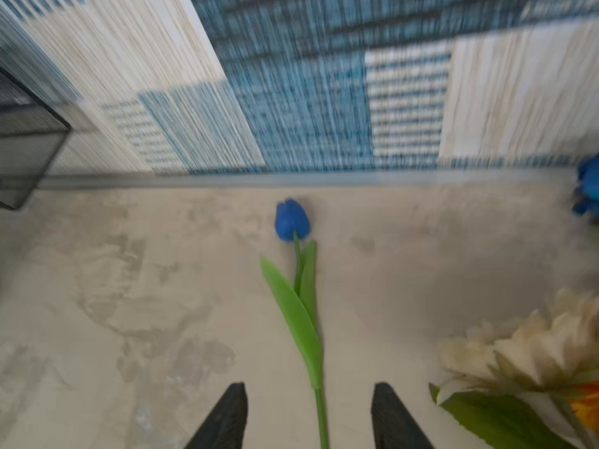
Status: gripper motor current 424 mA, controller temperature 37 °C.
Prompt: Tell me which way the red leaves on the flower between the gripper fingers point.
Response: The leaves on that flower are green, not red, and they point up toward the bloom.

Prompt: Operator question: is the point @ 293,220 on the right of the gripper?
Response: Nope.

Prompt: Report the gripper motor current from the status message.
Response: The gripper motor current is 424 mA.

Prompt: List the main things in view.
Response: Blue flower, cream flower, patterned blue and white backdrop, gripper fingers

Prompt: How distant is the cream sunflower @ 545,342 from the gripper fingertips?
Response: 12.4 cm.

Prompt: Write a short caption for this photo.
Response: Artificial flowers beneath a robot gripper

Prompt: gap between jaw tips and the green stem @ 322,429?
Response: 13.5 cm.

